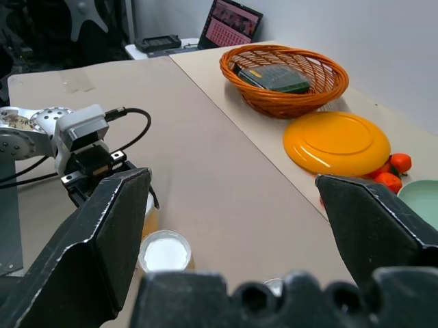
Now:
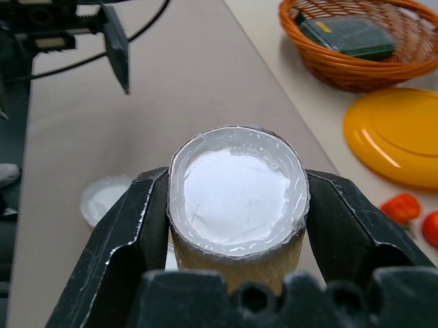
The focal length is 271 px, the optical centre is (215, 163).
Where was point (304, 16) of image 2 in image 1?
[240, 67]
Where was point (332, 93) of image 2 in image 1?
[271, 122]
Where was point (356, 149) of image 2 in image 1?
[296, 159]
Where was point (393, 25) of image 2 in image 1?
[305, 69]
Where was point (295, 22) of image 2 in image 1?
[233, 72]
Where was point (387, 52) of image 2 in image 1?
[304, 88]
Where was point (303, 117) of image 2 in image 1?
[253, 141]
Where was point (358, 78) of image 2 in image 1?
[287, 108]
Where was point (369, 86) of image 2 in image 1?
[297, 113]
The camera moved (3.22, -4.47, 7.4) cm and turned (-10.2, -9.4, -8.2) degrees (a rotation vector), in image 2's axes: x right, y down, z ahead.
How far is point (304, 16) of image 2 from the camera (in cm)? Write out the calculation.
In image 1: (240, 67)
Lens distortion: small
With the camera's turn undone = (240, 67) rotated by (10.2, 9.4, 8.2) degrees = (309, 12)
Disparity in x = 309 - 304 = 5 px, too small to triangulate
Depth: about 51.5 cm
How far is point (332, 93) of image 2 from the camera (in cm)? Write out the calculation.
In image 1: (271, 122)
Lens distortion: small
With the camera's turn undone = (271, 122) rotated by (10.2, 9.4, 8.2) degrees = (333, 80)
Disparity in y = 80 - 93 = -13 px
Pixels from centre = 80 - 163 = -83 px
Depth = (focal length * move down - pixels from centre * move ahead) / disparity = (271 * (-4.47) - (-83) * 7.4) / (-13) = (-1211.37 - (-614.2)) / (-13) = -597.17 / (-13) = 45.9 cm
